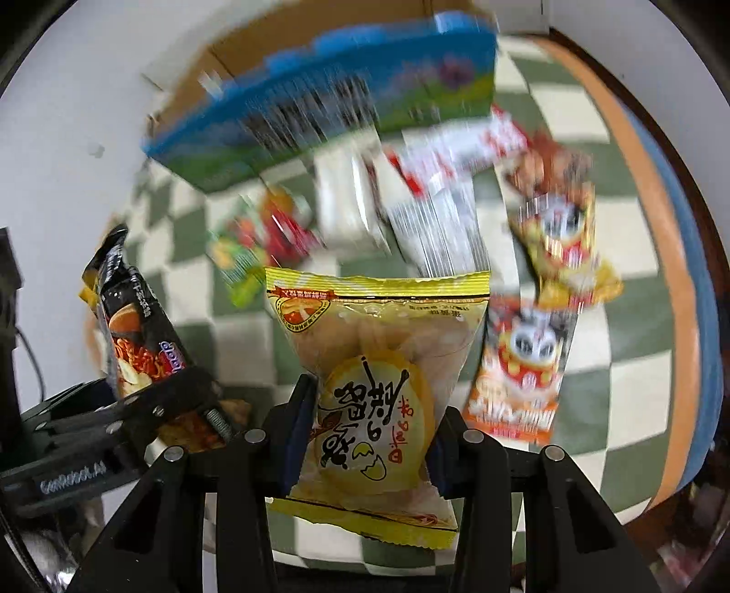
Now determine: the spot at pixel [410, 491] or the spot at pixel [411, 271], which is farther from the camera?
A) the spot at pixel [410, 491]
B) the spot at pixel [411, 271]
B) the spot at pixel [411, 271]
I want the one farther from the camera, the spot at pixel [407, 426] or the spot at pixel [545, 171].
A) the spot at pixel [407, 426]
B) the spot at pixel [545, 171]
B) the spot at pixel [545, 171]
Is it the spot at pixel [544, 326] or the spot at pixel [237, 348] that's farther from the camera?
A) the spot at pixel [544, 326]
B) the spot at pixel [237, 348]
B) the spot at pixel [237, 348]
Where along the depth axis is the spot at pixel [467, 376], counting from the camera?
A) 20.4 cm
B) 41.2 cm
A) 20.4 cm
